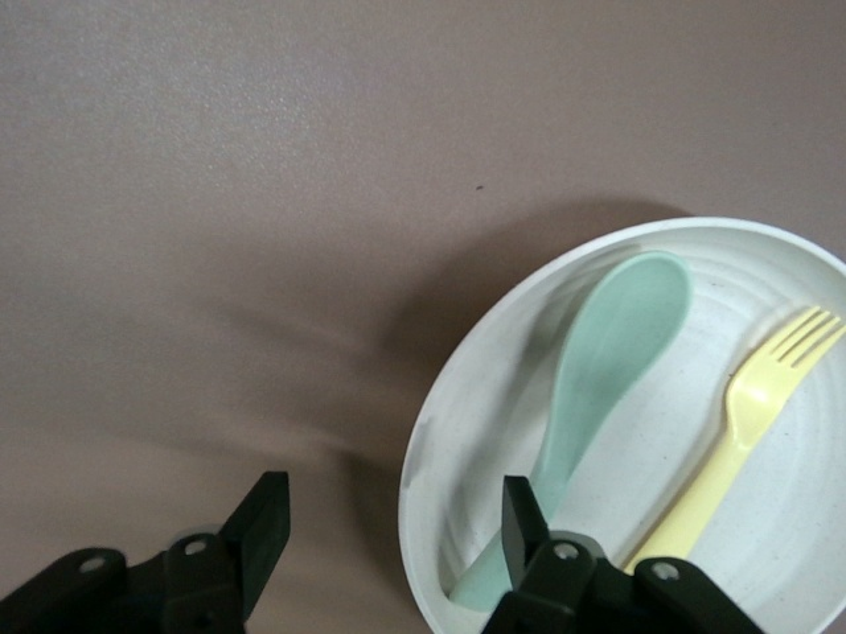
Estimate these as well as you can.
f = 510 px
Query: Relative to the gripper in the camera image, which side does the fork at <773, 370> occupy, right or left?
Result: Right
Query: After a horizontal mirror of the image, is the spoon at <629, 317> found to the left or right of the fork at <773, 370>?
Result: Right
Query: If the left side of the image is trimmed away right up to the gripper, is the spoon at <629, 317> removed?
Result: No
